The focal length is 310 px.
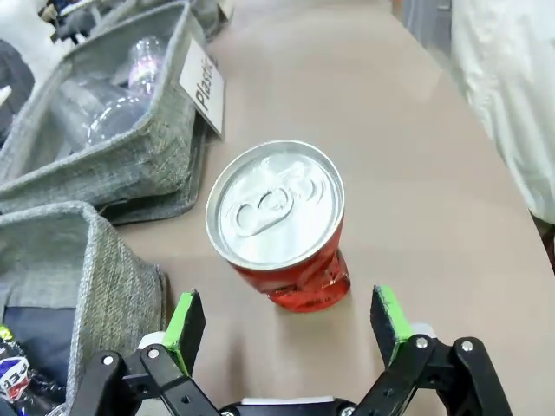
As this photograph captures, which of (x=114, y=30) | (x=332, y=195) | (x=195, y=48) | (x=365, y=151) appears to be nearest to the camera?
(x=332, y=195)

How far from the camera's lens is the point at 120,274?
0.161 meters

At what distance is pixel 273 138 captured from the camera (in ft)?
1.012

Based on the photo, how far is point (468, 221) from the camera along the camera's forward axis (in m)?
0.225

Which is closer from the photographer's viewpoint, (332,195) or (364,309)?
(332,195)

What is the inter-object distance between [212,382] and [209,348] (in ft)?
0.080

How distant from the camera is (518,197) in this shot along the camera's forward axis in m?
0.229

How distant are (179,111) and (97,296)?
17.2 cm

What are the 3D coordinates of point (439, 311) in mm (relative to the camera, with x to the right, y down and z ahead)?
(111, 68, 191)

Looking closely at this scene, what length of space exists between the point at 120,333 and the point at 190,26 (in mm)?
334

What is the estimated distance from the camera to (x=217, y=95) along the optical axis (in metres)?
0.341

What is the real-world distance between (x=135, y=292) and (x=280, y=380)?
0.106m

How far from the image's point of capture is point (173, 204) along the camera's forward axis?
0.868 feet

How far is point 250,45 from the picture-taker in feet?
1.445

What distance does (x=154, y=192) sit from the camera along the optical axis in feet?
0.794

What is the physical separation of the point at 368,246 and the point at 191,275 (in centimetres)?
13.7

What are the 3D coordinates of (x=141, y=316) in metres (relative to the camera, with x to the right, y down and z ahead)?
(-0.082, 0.062, 0.171)

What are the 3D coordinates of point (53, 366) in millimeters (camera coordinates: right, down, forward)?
(-184, 125, 188)

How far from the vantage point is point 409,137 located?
286 millimetres

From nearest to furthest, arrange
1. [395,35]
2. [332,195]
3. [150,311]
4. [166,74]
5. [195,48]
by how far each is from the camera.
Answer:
[332,195]
[150,311]
[166,74]
[195,48]
[395,35]

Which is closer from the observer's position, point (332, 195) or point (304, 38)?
point (332, 195)

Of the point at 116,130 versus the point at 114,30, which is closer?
the point at 116,130

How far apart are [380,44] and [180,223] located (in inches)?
14.63
